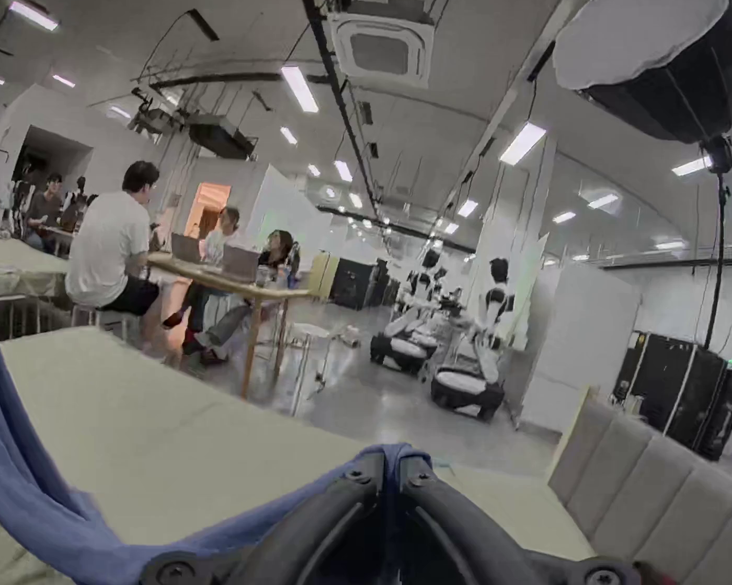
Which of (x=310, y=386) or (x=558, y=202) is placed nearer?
(x=310, y=386)

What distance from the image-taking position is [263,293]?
65.72 inches

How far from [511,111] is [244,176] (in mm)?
5980

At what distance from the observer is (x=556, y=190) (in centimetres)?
605.4

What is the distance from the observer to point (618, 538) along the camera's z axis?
1.144ft

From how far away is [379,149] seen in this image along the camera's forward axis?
8.263m

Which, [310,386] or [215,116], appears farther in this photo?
[215,116]

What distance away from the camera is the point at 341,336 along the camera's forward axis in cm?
444.3

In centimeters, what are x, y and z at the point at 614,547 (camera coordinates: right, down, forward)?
(57.7, 59.1, 34.1)

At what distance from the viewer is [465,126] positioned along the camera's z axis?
5.730 meters

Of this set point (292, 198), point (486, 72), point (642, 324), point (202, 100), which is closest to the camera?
point (486, 72)

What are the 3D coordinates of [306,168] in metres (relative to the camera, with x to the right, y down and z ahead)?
(-1.838, -3.769, 8.520)

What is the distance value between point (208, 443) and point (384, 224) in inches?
314.18

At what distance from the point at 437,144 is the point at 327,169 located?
3316mm

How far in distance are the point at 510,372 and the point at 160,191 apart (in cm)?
818.1

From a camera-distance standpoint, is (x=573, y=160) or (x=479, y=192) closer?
(x=573, y=160)

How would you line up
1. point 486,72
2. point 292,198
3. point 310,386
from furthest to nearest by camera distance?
point 292,198 > point 486,72 > point 310,386

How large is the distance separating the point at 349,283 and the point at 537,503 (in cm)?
750.1

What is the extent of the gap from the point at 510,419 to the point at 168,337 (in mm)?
3512

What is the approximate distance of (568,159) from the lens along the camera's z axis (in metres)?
5.184

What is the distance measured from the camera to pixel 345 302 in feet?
26.270

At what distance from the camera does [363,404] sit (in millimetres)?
2308

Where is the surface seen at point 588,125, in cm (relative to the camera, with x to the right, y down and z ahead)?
(383.3, -318.3, 380.4)
